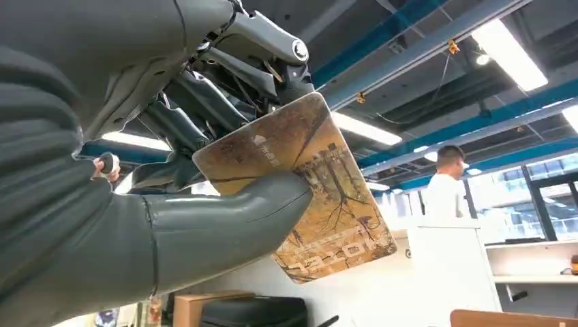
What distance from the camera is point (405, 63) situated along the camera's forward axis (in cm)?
232.4

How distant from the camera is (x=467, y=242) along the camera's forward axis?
1.533ft

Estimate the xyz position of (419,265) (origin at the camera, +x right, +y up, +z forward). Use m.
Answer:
(0.169, -0.135, 0.390)

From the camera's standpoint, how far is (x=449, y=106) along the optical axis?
3171 millimetres

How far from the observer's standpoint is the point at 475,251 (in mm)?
472

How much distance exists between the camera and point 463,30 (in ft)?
6.60

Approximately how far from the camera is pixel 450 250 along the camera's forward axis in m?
0.44

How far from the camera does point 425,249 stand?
1.326ft

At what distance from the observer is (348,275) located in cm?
67.9

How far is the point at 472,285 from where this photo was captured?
1.466 feet
